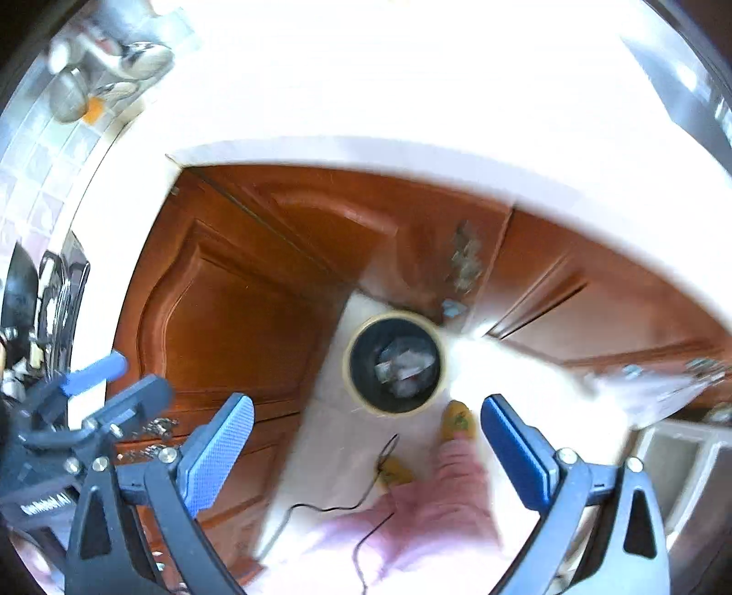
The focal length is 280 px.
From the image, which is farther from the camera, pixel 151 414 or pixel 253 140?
pixel 253 140

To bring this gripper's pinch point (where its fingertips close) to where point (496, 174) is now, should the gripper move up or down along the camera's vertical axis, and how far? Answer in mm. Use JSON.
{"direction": "up", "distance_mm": 107}

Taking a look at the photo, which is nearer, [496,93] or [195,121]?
[496,93]

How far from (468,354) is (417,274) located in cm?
48.9

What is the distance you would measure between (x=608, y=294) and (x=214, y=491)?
0.31 meters

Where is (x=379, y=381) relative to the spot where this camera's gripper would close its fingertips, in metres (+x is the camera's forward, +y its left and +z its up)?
(0.672, -0.038, -0.158)

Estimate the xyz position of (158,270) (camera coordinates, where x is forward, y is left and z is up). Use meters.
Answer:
(0.279, 0.260, 0.055)

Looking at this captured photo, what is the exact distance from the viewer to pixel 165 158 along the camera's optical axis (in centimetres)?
21.6

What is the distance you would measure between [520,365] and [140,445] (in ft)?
3.01

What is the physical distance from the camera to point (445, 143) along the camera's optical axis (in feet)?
0.37

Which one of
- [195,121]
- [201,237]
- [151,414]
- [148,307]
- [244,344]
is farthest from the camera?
[244,344]

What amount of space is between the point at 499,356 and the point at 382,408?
38.6cm

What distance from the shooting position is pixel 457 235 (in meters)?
0.21

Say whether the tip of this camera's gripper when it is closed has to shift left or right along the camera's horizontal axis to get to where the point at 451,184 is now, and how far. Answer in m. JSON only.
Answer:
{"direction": "right", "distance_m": 0.048}

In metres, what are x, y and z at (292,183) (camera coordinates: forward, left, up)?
(0.240, 0.070, 0.124)

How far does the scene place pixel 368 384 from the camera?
72.4 cm

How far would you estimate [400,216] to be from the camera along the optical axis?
22.4cm

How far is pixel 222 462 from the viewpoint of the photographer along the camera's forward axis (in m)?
0.08

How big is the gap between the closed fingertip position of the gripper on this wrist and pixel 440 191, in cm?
12.5

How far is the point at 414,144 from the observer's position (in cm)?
12.3

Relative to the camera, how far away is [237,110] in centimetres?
16.8

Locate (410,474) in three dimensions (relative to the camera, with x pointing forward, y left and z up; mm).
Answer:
(740, -131, -479)

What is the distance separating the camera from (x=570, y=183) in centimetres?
9.4

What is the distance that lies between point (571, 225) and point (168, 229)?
0.39 m

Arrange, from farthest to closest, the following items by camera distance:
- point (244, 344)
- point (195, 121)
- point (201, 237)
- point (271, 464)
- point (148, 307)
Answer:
point (271, 464)
point (244, 344)
point (201, 237)
point (148, 307)
point (195, 121)

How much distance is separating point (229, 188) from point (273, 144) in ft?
0.67

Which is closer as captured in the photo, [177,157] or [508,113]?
[508,113]
